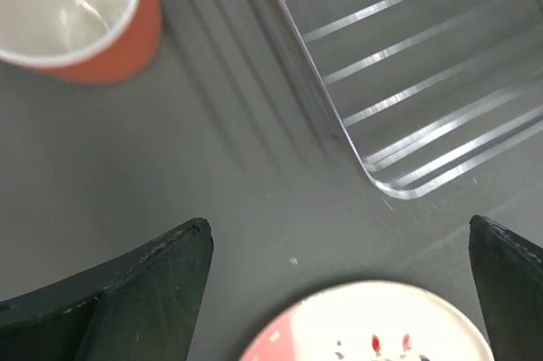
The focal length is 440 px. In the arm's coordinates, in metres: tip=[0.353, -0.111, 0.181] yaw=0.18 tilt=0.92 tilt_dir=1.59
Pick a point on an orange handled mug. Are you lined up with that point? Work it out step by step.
Orange handled mug: pixel (64, 6)
Spot straight below the gripper: (293, 207)
Error right in the image ≈ -0.143 m
Error up in the image ≈ 0.125 m
Image right, in the arm's axes = (cos(yaw), sin(yaw)) = (cos(0.18), sin(0.18)) = (0.984, 0.179)
Image up, in the arm's axes = (-sin(yaw), cos(yaw)) = (-0.179, 0.984)
Move = error right × image right + error up × image up = -0.143 × (0.984, 0.179) + 0.125 × (-0.179, 0.984) = (-0.163, 0.097) m
Goal = tip + move = (0.353, -0.111) + (-0.163, 0.097) = (0.190, -0.014) m
Length of the move = √((-0.163)² + 0.097²) = 0.190 m
Lined up (within 0.02 m)? 0.190 ≥ 0.02, so no
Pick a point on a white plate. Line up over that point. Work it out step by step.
White plate: pixel (373, 360)
Spot straight below the gripper: (293, 207)
Error right in the image ≈ 0.056 m
Error up in the image ≈ -0.110 m
Image right, in the arm's axes = (cos(yaw), sin(yaw)) = (cos(0.18), sin(0.18)) = (0.984, 0.179)
Image up, in the arm's axes = (-sin(yaw), cos(yaw)) = (-0.179, 0.984)
Move = error right × image right + error up × image up = 0.056 × (0.984, 0.179) + (-0.110) × (-0.179, 0.984) = (0.075, -0.098) m
Goal = tip + move = (0.353, -0.111) + (0.075, -0.098) = (0.428, -0.209) m
Length of the move = √(0.075² + (-0.098)²) = 0.123 m
Already lined up (within 0.02 m)? 0.123 ≥ 0.02, so no
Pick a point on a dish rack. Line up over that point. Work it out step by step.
Dish rack: pixel (449, 34)
Spot straight below the gripper: (293, 207)
Error right in the image ≈ 0.115 m
Error up in the image ≈ 0.128 m
Image right, in the arm's axes = (cos(yaw), sin(yaw)) = (cos(0.18), sin(0.18)) = (0.984, 0.179)
Image up, in the arm's axes = (-sin(yaw), cos(yaw)) = (-0.179, 0.984)
Move = error right × image right + error up × image up = 0.115 × (0.984, 0.179) + 0.128 × (-0.179, 0.984) = (0.090, 0.147) m
Goal = tip + move = (0.353, -0.111) + (0.090, 0.147) = (0.443, 0.036) m
Length of the move = √(0.090² + 0.147²) = 0.172 m
Already lined up (within 0.02 m)? 0.172 ≥ 0.02, so no
